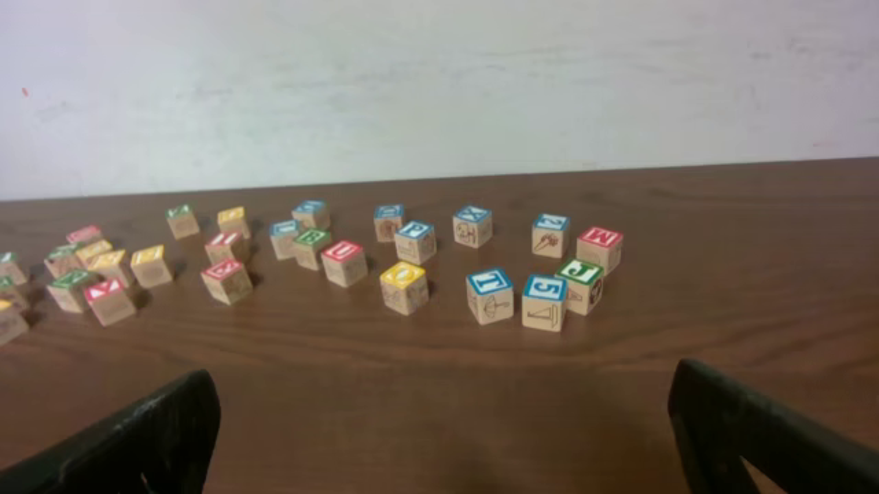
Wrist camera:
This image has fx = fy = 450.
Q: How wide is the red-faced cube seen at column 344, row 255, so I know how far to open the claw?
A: 3.7 cm
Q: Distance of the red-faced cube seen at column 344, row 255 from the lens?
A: 41.5 cm
